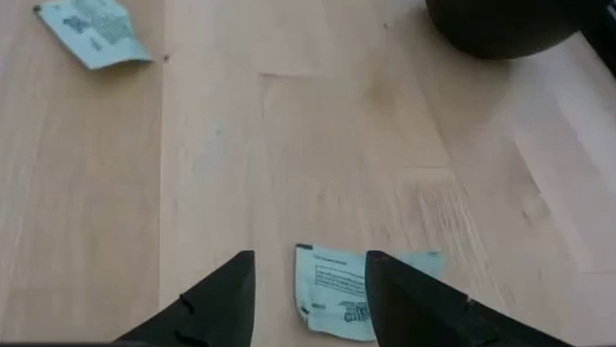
> Along the approach axis only, how far from the fingertips to the pale green packet near (x=85, y=17)? Use a full sentence.
Projected onto the approach axis, the distance from the fingertips to the pale green packet near (x=85, y=17) comes to 10.5 centimeters.
> Is the pale green packet near (x=85, y=17) left or right of the gripper, and by how much? Use a full sentence.
Compared with the fingertips, the pale green packet near (x=85, y=17) sits off to the side by 10.0 centimeters left.
